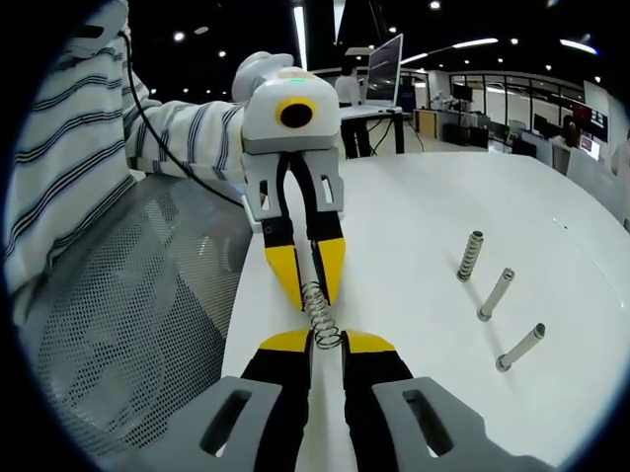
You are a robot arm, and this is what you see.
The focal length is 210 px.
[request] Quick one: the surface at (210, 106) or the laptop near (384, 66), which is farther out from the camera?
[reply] That would be the laptop near (384, 66).
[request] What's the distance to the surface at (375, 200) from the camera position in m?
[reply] Looks like 0.354 m.
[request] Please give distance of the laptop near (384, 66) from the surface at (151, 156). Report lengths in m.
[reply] That's roughly 0.678 m.
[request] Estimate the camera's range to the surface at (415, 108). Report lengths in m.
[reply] About 4.333 m from the camera.
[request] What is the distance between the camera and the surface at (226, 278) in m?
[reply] About 0.268 m from the camera.
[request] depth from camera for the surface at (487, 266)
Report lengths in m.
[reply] 0.186 m, roughly.
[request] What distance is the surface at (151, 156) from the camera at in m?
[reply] The surface at (151, 156) sits about 0.216 m away.
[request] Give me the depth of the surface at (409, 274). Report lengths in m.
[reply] The camera is 0.209 m from the surface at (409, 274).
